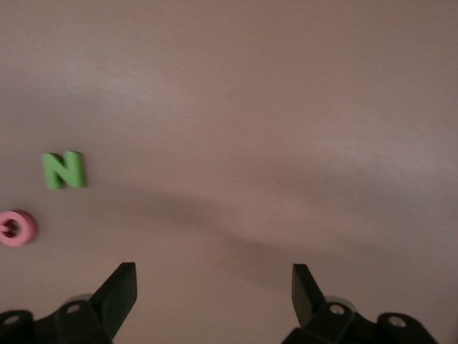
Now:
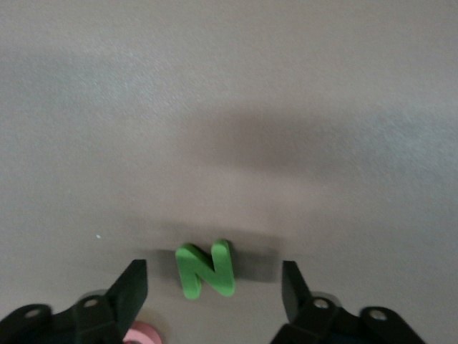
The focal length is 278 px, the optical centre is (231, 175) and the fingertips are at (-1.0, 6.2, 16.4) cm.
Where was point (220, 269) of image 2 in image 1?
[71, 167]
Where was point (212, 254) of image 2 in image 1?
[66, 156]
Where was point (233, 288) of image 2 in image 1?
[80, 182]
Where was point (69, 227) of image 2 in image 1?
out of view
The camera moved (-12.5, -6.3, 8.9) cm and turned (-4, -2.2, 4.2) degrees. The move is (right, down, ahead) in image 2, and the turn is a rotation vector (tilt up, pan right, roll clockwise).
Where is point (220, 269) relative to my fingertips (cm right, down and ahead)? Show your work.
Match in image 1: (71, 167)
Lens distortion: small
With the camera's turn undone = (71, 167) rotated by (4, 2.2, -4.2) degrees = (84, 159)
Disparity in x = 84 - 220 = -136 px
Pixels from centre = 84 - 231 = -147 px
Depth = (focal length · move right - pixels from centre · move ahead) / disparity = (278 · (-12.5) - (-147) · 8.9) / (-136) = (-3475 - (-1308.3)) / (-136) = -2166.7 / (-136) = 15.9 cm
Right of the camera = (x - centre x) · depth / focal length = (220 - 231) · 15.9 / 278 = -0.6 cm
Down from the camera = (y - centre y) · depth / focal length = (269 - 175) · 15.9 / 278 = 5.4 cm
Offset = (right, down, depth) - fingertips = (-0.6, 5.4, 15.9) - (-1.0, 6.2, 16.4) = (0.4, -0.8, -0.5) cm
Between the fingers? yes
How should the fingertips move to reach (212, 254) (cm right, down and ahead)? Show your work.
Match in image 1: (66, 156)
Lens distortion: small
With the camera's turn undone = (66, 156) rotated by (4, 2.2, -4.2) degrees = (78, 149)
Disparity in x = 78 - 212 = -134 px
Pixels from centre = 78 - 231 = -153 px
Depth = (focal length · move right - pixels from centre · move ahead) / disparity = (278 · (-12.5) - (-153) · 8.9) / (-134) = (-3475 - (-1361.7)) / (-134) = -2113.3 / (-134) = 15.8 cm
Right of the camera = (x - centre x) · depth / focal length = (212 - 231) · 15.8 / 278 = -1.1 cm
Down from the camera = (y - centre y) · depth / focal length = (254 - 175) · 15.8 / 278 = 4.5 cm
Offset = (right, down, depth) - fingertips = (-1.1, 4.5, 15.8) - (-1.0, 6.2, 16.4) = (-0.1, -1.7, -0.6) cm
Between the fingers? maybe
